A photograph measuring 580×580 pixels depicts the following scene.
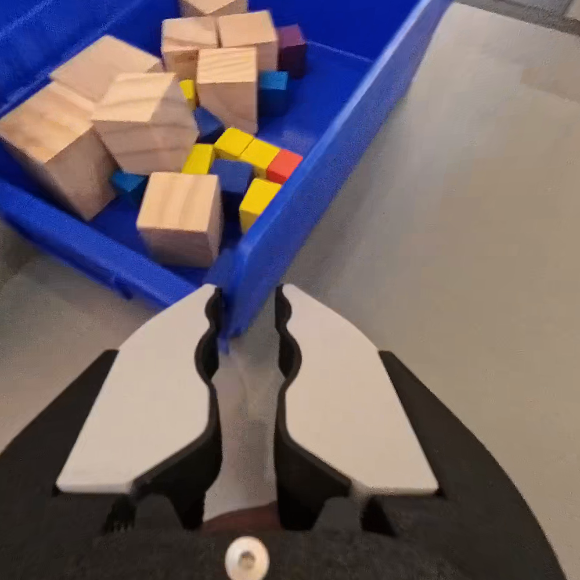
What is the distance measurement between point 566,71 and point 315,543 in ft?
1.33

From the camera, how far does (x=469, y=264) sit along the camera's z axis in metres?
0.23

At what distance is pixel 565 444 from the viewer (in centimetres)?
18.4

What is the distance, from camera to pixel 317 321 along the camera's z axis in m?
0.11

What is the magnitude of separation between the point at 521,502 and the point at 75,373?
199 millimetres

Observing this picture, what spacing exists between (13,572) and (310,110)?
1.007ft

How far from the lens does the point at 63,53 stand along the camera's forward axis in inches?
8.88

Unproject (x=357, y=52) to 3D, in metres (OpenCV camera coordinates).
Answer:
(0.052, -0.195, 0.318)

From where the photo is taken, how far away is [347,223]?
24.1 centimetres

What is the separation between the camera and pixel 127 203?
23.7cm

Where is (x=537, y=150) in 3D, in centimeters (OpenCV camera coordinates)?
(17.1, -9.6, 28.0)

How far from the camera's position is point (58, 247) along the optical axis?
0.17 m

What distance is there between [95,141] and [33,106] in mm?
43

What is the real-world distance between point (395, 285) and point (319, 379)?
0.487ft

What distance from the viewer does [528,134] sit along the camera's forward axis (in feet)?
0.94

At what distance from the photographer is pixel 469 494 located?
6.3cm

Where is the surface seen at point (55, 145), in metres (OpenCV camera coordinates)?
(-0.131, -0.079, 0.189)
